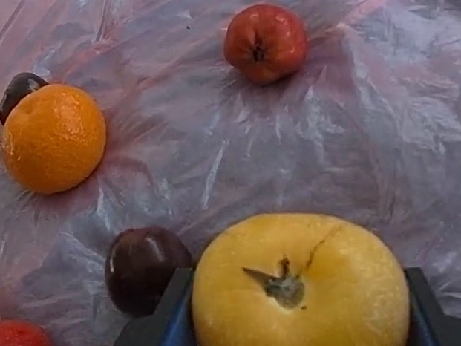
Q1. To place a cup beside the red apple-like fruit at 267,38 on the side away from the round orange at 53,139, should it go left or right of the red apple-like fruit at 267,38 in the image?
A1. right

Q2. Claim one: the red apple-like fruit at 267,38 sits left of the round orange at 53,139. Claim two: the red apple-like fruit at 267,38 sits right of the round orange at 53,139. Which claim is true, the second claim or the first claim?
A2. the second claim

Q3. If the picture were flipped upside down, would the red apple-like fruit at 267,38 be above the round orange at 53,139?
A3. no

